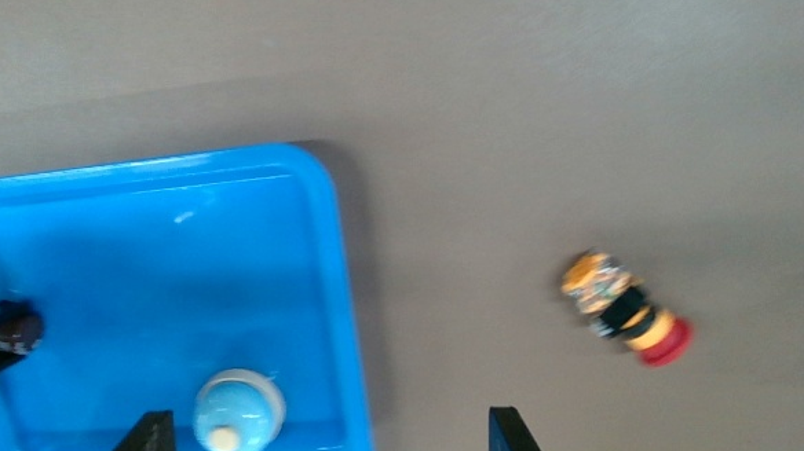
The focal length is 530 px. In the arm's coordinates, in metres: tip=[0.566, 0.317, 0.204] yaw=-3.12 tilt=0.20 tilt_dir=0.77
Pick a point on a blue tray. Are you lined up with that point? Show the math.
Blue tray: at (175, 270)
Going straight down, the gripper lands at: (391, 237)
Gap right in the picture ≈ -0.156 m
Gap up in the picture ≈ -0.026 m
Picture right, in the arm's axes = (cos(yaw), sin(yaw)) = (cos(-3.12), sin(-3.12)) = (-1.000, -0.022)
Picture up, in the arm's axes = (-sin(yaw), cos(yaw)) = (0.022, -1.000)
Move = gap right × picture right + gap up × picture up = -0.156 × (-1.000, -0.022) + (-0.026) × (0.022, -1.000) = (0.155, 0.029) m
New position = tip + move = (0.566, 0.317) + (0.155, 0.029) = (0.721, 0.346) m
Length of the move = √(0.155² + 0.029²) = 0.158 m
Lined up (within 0.02 m)? 0.158 ≥ 0.02, so no
